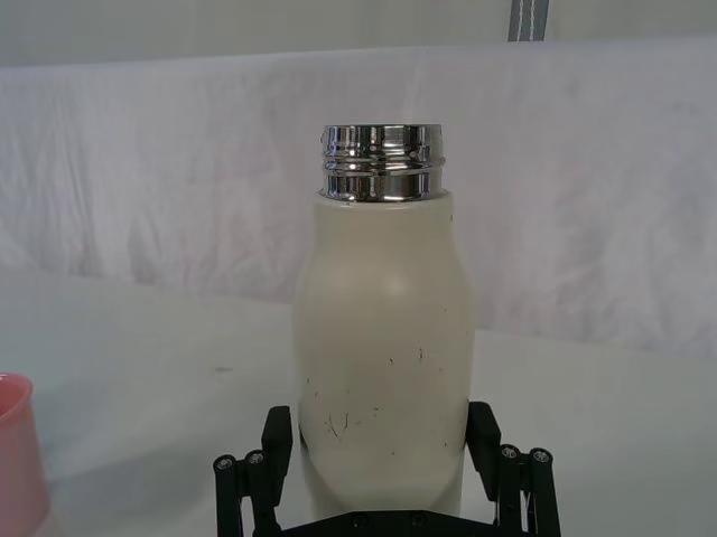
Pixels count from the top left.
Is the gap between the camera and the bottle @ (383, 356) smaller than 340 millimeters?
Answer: Yes.
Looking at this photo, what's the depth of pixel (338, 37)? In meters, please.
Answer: 0.735 meters.
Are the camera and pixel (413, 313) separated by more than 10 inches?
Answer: No.
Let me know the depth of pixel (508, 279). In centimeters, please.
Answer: 53.8 centimeters.
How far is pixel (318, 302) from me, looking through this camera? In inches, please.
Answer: 6.0 inches.
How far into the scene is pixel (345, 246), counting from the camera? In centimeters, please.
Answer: 13.6 centimeters.
